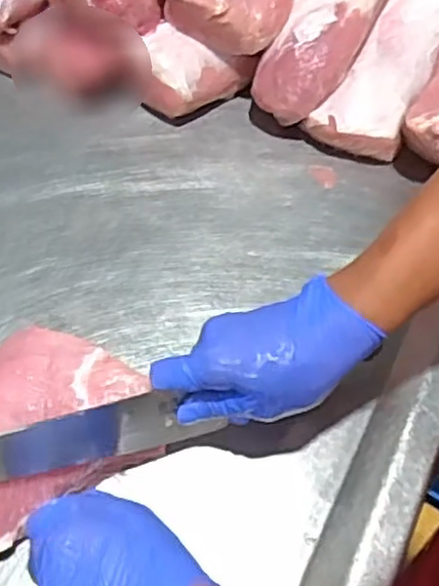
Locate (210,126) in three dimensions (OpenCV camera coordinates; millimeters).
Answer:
(-10, -179, 724)

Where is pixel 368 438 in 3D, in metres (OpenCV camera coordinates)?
(0.106, 0.105, 0.531)

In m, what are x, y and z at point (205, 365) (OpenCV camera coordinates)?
(-0.011, 0.047, 0.453)

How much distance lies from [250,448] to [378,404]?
0.10 metres

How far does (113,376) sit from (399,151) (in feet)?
1.20

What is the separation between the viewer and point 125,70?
2.292ft

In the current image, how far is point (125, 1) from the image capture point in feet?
2.18

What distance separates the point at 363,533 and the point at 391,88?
16.65 inches

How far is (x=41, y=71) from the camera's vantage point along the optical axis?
2.380ft

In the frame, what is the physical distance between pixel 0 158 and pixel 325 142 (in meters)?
0.33

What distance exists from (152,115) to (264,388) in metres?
0.39

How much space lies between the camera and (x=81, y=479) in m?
0.49

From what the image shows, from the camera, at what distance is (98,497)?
445 mm

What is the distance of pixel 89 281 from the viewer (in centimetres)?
60.3

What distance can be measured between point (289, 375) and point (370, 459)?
115mm

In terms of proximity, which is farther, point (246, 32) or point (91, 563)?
point (246, 32)

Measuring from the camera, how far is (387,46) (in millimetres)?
721

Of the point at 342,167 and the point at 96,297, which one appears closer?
the point at 96,297

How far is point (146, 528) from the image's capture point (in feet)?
1.39

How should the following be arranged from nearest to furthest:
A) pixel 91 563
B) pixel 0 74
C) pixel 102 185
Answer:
pixel 91 563, pixel 102 185, pixel 0 74

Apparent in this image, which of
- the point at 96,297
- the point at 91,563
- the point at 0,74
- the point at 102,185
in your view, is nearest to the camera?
the point at 91,563

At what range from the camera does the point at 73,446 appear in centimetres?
46.3

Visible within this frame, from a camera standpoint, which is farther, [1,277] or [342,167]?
[342,167]
